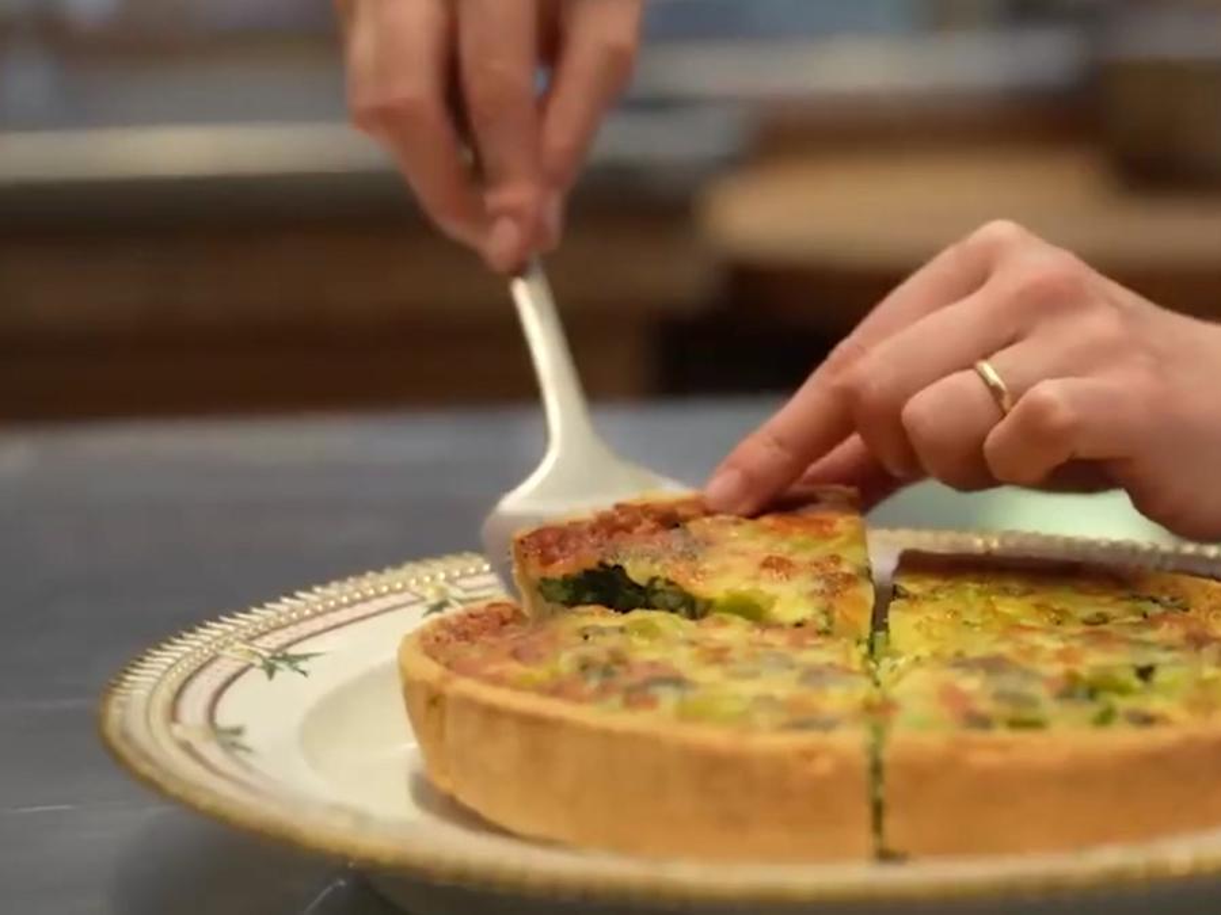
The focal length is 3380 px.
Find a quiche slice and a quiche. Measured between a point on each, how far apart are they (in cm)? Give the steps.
Quiche slice: at (650, 729), depth ~ 79.9 cm
Quiche: at (849, 693), depth ~ 83.1 cm
Offset in the image plane ~ 4.8 cm
Depth offset = 83.1 - 79.9 = 3.2 cm
Distance = sqrt(offset in the image plane**2 + depth offset**2) = sqrt(4.8**2 + 3.2**2) = 5.8 cm
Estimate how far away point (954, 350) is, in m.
0.94
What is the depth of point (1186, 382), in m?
0.93
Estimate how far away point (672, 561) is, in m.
0.95
